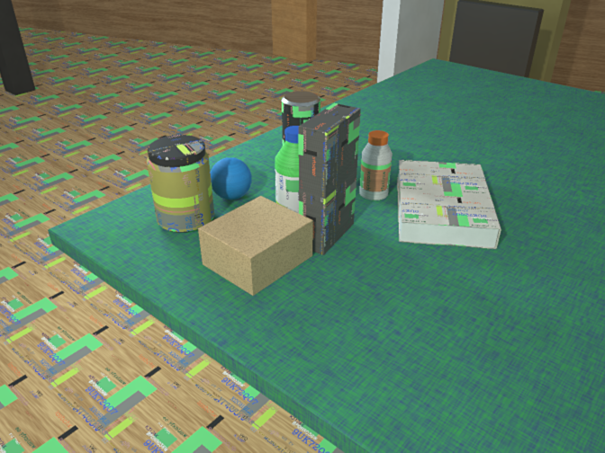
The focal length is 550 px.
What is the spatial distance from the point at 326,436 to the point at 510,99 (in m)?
0.998

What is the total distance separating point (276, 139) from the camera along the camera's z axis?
107.3cm

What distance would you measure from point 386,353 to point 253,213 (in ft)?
0.849

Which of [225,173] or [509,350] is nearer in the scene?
[509,350]

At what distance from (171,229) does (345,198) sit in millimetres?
254

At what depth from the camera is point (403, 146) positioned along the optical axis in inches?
41.16

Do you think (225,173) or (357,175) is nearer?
(225,173)

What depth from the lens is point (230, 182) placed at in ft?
2.735

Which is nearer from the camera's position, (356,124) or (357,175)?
(356,124)

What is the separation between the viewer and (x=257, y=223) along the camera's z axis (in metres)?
0.709

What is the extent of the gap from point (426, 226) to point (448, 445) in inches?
13.00

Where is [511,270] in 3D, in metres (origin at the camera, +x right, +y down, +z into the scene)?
(0.277, 0.058, 0.722)

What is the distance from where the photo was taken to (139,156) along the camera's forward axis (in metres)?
2.408

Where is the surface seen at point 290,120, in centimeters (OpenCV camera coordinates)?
(-2.1, -17.8, 91.9)

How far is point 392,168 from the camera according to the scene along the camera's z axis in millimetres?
969

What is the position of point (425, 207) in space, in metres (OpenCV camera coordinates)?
(0.178, -0.028, 0.792)

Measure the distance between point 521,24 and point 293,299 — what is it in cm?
151.1

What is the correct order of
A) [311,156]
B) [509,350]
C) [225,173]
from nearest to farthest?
[509,350] < [311,156] < [225,173]

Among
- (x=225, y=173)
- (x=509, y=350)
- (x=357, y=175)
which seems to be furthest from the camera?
(x=357, y=175)

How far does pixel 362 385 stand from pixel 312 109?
1.649ft

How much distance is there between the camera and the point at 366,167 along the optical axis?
852 mm

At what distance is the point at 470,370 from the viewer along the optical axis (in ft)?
1.891

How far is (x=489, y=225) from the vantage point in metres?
0.752
